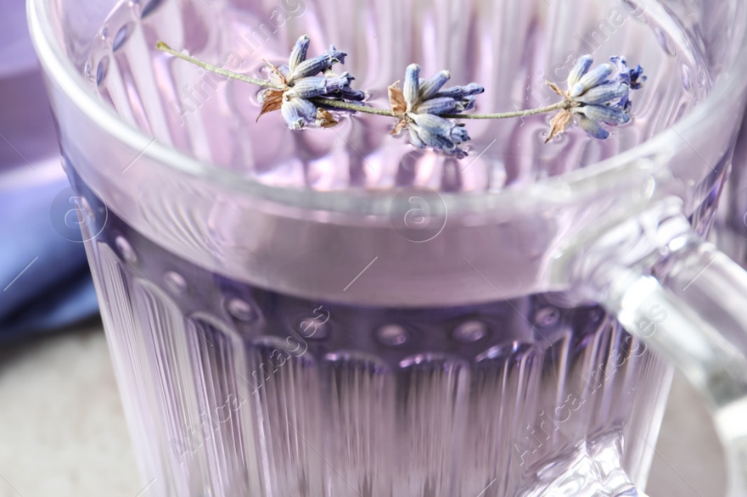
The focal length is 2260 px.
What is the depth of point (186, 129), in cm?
29.1
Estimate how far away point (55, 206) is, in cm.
37.3
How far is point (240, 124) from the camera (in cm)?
29.6
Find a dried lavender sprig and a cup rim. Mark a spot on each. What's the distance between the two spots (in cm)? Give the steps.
Dried lavender sprig: pixel (432, 97), depth ~ 26.9 cm
Cup rim: pixel (374, 200), depth ~ 23.3 cm
Difference across the image ~ 1.3 cm
Depth difference = 26.9 - 23.3 = 3.6 cm
Distance = sqrt(difference across the image**2 + depth difference**2) = sqrt(1.3**2 + 3.6**2) = 3.8 cm
